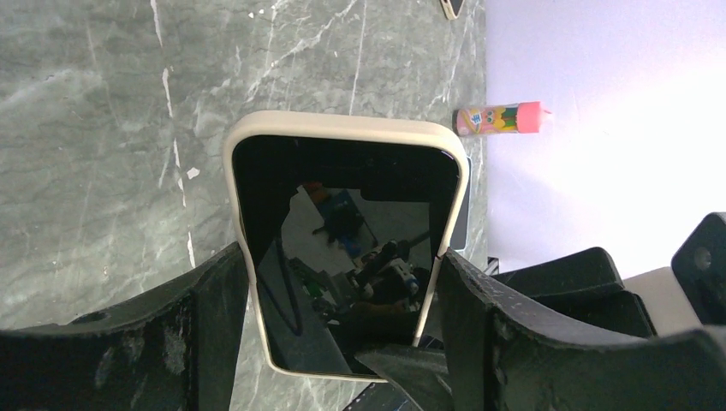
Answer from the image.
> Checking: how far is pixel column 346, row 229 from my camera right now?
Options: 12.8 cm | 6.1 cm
12.8 cm
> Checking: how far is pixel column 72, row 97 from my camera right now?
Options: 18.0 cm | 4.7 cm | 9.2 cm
18.0 cm
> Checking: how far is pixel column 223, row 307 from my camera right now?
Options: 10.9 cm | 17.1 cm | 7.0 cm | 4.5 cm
10.9 cm
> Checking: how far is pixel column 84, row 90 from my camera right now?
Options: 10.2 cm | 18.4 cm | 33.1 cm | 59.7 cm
18.4 cm
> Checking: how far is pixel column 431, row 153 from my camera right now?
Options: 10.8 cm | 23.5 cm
10.8 cm
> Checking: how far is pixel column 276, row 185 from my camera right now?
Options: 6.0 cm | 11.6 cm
11.6 cm
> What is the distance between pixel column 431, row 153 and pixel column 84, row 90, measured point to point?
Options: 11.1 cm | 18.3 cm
18.3 cm
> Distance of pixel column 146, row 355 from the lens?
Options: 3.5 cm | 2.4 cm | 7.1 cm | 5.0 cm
7.1 cm
